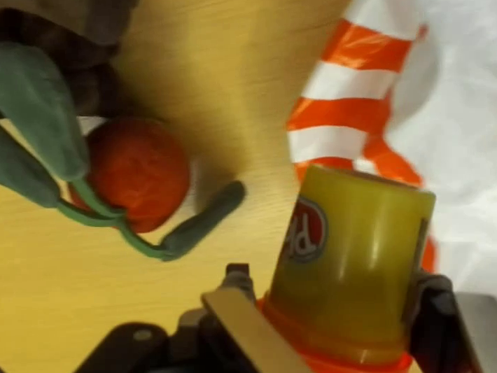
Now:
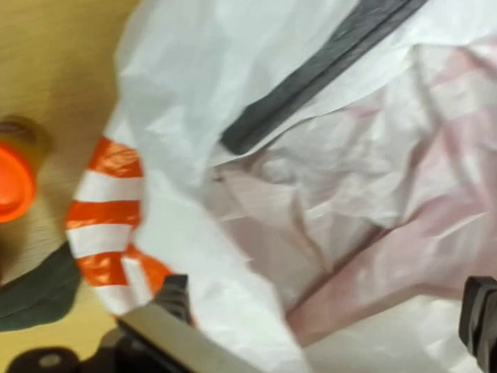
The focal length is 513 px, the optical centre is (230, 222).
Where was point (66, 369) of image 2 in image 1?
on the gripper
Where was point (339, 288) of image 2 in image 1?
out of view
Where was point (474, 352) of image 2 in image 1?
on the gripper
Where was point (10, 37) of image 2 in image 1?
out of view
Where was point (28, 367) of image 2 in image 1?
on the gripper
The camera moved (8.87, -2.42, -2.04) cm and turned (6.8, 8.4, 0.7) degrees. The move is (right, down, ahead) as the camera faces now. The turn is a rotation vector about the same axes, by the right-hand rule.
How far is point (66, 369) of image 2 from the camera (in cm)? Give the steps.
Same point in image 1: it moves with the camera, so can't triangulate
Estimated depth ≈ 10.3 cm
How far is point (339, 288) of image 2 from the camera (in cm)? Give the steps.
Same point in image 1: out of view, so can't triangulate
Estimated depth ≈ 37.2 cm
